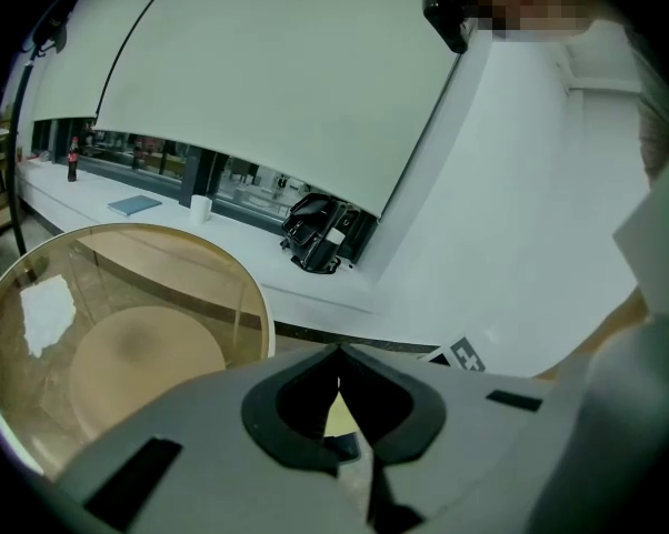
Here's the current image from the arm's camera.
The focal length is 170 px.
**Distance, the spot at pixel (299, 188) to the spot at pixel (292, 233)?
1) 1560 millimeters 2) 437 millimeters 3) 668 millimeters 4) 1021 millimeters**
2

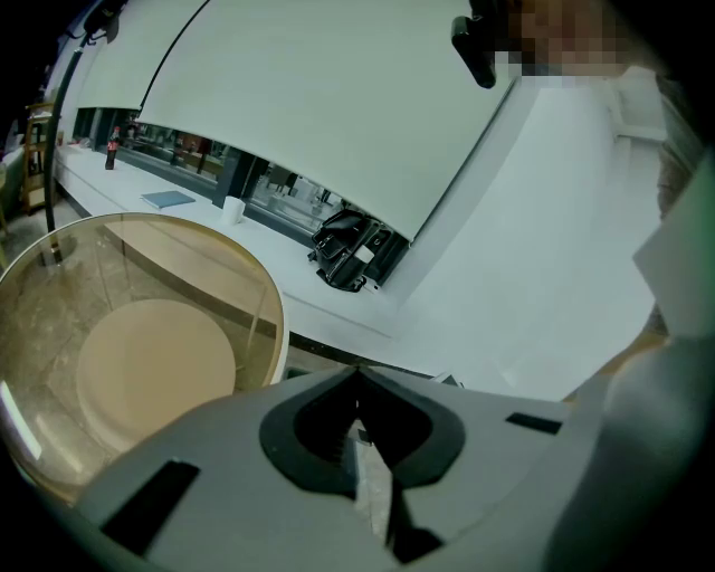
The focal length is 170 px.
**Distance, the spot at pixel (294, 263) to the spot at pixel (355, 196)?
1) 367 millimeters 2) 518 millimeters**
1

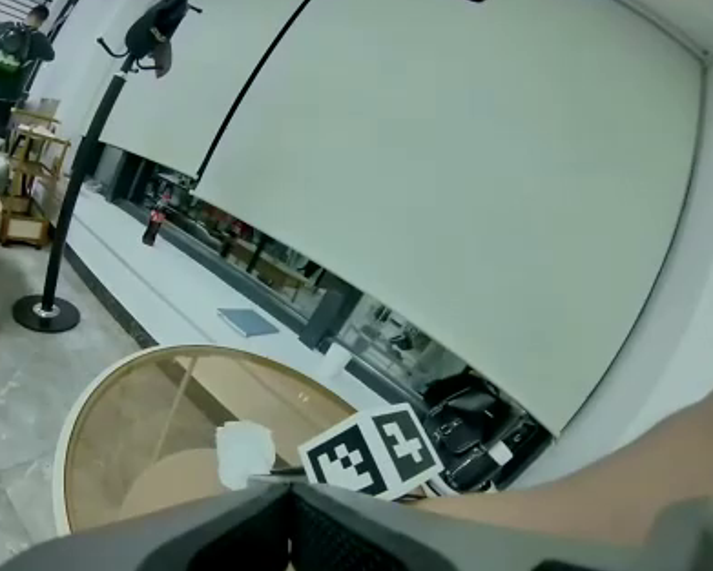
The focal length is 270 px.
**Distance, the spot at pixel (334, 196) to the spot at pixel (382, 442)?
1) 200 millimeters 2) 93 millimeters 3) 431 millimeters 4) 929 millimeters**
4

